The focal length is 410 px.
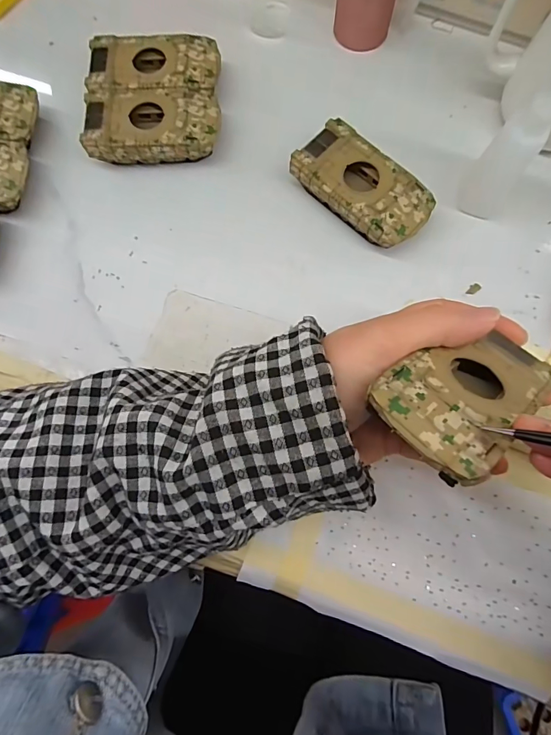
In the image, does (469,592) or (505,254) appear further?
(505,254)

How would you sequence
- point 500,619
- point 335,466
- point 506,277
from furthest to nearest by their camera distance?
point 506,277 > point 500,619 > point 335,466

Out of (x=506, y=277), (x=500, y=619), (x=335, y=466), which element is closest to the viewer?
(x=335, y=466)

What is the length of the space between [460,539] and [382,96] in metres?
0.331

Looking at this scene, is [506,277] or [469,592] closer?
[469,592]

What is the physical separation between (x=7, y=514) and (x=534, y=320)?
325 millimetres

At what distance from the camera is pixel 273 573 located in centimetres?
24.3

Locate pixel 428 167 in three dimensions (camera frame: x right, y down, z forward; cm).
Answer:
(11.4, -14.9, 30.2)

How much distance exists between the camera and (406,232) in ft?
0.885

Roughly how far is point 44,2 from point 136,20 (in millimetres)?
77

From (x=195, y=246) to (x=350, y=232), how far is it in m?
0.112

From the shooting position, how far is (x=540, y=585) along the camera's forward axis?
236 mm

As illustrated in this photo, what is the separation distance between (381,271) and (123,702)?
286 mm

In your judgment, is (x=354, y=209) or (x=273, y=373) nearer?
(x=273, y=373)

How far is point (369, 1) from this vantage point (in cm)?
30.1

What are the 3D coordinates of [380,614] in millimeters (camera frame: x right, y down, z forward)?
(61, 144, 235)

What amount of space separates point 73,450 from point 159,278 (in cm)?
14.1

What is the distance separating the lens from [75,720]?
0.178 meters

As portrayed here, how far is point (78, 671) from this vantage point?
19.6 cm

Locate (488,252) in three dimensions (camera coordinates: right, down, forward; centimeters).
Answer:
(15.1, -8.1, 28.8)

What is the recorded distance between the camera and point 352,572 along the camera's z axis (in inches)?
9.41

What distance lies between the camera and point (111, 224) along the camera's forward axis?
298 mm

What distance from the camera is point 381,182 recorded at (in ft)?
0.907
